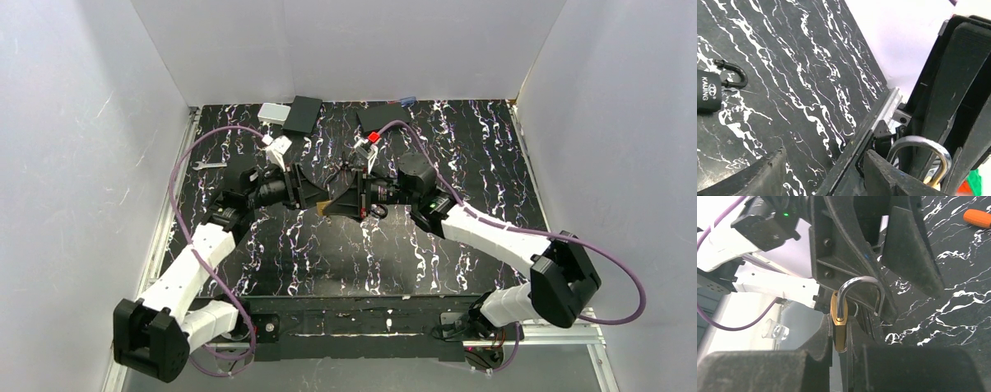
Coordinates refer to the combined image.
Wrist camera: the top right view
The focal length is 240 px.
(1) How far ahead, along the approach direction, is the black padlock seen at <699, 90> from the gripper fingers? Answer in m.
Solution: 0.144 metres.
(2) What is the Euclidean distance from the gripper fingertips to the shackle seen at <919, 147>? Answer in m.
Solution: 0.059 metres.
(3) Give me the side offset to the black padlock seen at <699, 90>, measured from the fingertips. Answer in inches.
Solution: Left 6.3 inches.
